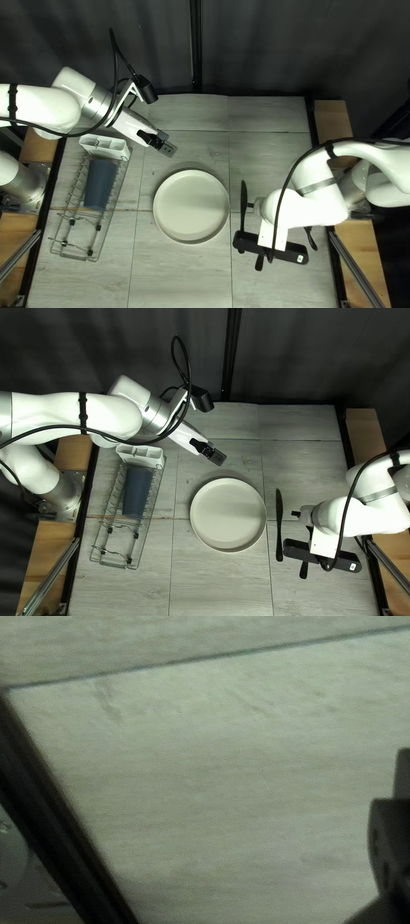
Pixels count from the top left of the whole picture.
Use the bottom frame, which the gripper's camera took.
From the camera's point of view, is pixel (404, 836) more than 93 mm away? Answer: yes
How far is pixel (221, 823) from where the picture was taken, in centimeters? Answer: around 36 cm
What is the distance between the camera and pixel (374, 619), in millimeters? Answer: around 264 mm
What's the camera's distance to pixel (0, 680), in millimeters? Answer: around 314 mm
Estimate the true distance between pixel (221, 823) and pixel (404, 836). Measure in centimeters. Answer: around 23 cm
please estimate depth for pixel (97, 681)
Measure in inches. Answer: around 12 in
